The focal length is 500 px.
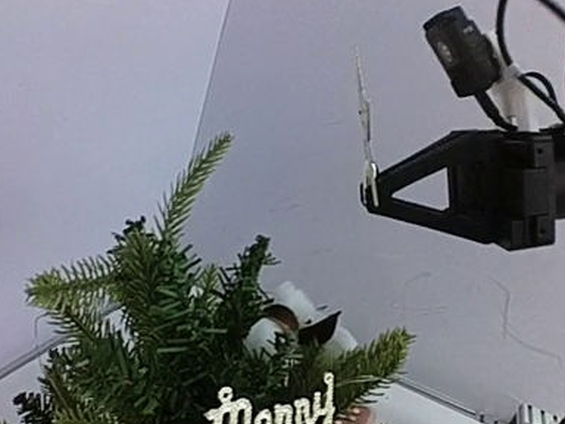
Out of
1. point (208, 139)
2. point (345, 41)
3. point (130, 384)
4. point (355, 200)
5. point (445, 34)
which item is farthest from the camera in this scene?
point (208, 139)

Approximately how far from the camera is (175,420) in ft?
0.691

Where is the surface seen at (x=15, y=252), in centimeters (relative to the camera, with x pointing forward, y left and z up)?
(58.4, 34.5, -4.6)

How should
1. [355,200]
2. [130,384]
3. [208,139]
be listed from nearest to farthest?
1. [130,384]
2. [355,200]
3. [208,139]

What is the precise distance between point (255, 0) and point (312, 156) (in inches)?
11.30

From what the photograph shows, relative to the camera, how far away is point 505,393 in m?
0.814

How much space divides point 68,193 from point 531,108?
58.0 centimetres

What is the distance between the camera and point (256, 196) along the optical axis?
901 mm

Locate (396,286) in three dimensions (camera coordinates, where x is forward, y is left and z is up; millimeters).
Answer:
(845, -197, -127)

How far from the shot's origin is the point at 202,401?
22.1 centimetres

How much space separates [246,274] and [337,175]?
62.2cm

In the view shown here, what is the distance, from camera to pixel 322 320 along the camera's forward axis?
289 millimetres

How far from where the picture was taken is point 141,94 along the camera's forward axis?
2.351 feet

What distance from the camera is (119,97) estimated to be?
2.204 feet

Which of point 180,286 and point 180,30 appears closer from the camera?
point 180,286

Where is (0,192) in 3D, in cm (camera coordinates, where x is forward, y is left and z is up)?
(52.8, 33.1, 2.9)

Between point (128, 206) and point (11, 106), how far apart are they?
32.3 centimetres

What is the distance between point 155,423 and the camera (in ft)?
0.662

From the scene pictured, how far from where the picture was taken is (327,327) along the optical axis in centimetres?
28.7

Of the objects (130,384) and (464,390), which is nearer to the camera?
(130,384)

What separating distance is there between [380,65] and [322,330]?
578mm

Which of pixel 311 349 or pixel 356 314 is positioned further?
pixel 356 314

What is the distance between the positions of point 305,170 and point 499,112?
0.569 m
